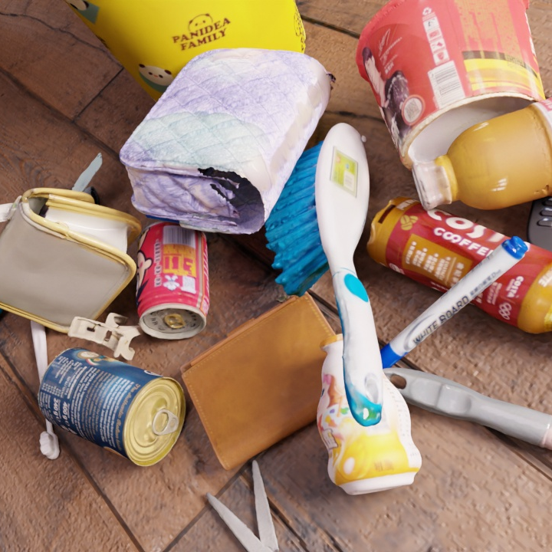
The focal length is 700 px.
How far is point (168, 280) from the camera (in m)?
0.616
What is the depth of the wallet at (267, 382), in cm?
57.6
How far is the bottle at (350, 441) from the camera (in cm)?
49.5
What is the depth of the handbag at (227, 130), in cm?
61.3
